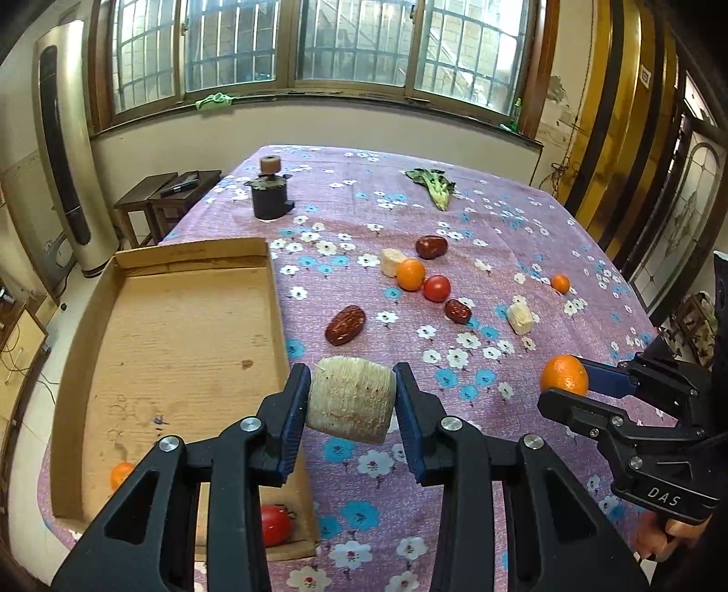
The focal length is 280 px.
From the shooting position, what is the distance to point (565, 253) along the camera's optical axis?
446 millimetres

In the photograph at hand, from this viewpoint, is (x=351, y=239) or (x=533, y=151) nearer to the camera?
(x=351, y=239)

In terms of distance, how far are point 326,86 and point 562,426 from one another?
5.139 feet

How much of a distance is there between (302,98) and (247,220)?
1.074 meters

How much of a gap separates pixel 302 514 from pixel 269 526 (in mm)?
34

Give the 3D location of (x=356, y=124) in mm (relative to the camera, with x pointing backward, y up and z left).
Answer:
(-1165, 839, -33)

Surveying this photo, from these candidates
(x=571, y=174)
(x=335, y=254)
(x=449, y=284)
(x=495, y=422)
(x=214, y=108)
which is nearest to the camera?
(x=495, y=422)

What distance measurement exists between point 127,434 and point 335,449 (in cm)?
17.4

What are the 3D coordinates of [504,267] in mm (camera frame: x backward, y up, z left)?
(-369, 47, -229)

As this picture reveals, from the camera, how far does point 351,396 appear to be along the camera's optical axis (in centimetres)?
9.7

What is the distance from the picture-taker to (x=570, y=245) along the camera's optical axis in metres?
0.478

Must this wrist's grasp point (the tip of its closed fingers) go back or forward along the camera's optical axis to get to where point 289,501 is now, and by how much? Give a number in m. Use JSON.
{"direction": "forward", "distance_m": 0.026}

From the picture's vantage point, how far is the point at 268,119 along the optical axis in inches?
45.01

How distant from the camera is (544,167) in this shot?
3.908 ft

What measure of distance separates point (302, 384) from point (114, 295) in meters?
0.295

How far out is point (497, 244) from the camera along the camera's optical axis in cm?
41.7

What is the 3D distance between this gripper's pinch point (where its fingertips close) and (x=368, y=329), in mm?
148

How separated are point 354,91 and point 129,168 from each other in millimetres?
1445

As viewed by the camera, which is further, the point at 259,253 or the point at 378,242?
the point at 378,242

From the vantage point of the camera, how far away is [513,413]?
21.6 centimetres

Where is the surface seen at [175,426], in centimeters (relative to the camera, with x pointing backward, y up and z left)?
(-17.4, -10.1, 13.8)

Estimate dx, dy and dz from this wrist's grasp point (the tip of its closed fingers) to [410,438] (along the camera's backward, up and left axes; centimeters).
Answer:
(5.0, -1.0, -2.0)

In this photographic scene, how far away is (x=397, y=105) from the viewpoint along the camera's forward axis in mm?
1091

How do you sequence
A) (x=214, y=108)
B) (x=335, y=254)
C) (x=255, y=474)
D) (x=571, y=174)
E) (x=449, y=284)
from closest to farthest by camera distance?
(x=255, y=474), (x=449, y=284), (x=335, y=254), (x=214, y=108), (x=571, y=174)

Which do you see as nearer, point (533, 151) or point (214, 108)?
point (214, 108)

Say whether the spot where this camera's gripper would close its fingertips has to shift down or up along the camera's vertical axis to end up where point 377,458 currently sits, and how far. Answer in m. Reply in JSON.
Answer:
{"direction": "down", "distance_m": 0.086}

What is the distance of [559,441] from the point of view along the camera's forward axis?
19.1 centimetres
